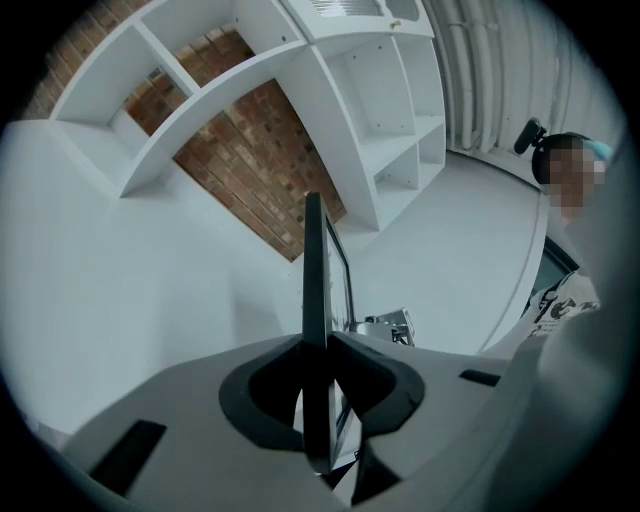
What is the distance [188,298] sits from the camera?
21.2 cm

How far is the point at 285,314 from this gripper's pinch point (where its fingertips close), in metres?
0.43

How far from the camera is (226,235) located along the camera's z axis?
19.87 inches

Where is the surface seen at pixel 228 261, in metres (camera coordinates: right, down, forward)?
(-0.281, 0.021, 0.426)

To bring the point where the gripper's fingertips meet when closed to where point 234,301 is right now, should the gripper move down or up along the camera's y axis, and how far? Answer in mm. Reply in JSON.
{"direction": "down", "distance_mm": 57}

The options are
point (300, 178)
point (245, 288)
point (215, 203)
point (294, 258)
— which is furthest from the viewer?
point (294, 258)

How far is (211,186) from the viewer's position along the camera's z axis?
483mm

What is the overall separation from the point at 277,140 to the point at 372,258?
2.157 feet

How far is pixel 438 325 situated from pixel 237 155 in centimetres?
116.7

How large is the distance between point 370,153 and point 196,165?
652 mm

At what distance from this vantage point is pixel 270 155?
53.7cm

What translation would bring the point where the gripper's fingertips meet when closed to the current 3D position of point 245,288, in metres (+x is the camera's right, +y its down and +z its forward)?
(-0.219, 0.043, 0.292)

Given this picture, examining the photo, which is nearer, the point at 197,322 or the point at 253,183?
the point at 197,322

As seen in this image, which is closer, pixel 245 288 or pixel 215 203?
pixel 245 288

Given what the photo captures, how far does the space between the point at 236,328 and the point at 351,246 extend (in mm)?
573

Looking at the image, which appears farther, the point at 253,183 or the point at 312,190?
the point at 312,190

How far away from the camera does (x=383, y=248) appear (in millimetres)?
719

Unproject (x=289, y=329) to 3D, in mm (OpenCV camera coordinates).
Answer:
(-93, 233, 437)

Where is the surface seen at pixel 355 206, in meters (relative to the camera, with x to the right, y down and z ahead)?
(0.171, -0.230, 0.693)

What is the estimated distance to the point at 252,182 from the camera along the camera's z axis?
564 millimetres

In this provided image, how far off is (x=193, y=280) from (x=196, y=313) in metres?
0.08

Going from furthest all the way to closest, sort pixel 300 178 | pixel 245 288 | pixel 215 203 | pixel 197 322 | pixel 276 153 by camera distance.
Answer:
1. pixel 300 178
2. pixel 276 153
3. pixel 215 203
4. pixel 245 288
5. pixel 197 322

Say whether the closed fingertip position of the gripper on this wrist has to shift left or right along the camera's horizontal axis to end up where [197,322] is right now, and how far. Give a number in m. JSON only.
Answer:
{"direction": "left", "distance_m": 0.208}

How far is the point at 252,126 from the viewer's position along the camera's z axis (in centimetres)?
43.6

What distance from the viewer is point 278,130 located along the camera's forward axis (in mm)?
491

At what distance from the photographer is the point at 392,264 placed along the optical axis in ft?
2.23

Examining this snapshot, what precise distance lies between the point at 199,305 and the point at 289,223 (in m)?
0.61
